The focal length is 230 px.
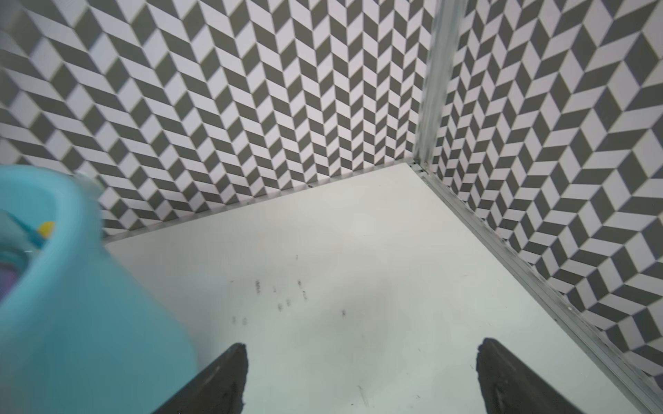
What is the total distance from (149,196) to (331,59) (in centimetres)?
35.3

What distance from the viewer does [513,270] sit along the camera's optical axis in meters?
0.343

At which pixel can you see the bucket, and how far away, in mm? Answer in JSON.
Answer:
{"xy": [72, 323], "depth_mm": 102}

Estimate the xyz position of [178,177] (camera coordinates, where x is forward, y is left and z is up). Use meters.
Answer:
(0.373, 0.273, 0.057)

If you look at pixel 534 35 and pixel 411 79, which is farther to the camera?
pixel 411 79

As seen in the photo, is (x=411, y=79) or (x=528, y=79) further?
(x=411, y=79)

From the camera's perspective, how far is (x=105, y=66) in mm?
267

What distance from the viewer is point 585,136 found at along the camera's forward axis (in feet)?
0.828

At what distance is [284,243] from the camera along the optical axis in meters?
0.353

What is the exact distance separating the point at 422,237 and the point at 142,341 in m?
0.329

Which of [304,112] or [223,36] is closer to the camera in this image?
[223,36]

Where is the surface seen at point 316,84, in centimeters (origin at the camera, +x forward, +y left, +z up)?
(36.2, 4.8, 19.2)

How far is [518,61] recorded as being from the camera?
0.296m

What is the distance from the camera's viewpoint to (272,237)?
1.185 feet

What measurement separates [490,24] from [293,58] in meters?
0.275

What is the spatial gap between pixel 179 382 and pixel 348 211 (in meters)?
0.290

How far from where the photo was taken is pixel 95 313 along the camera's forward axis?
11.4 cm

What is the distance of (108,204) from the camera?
0.356m
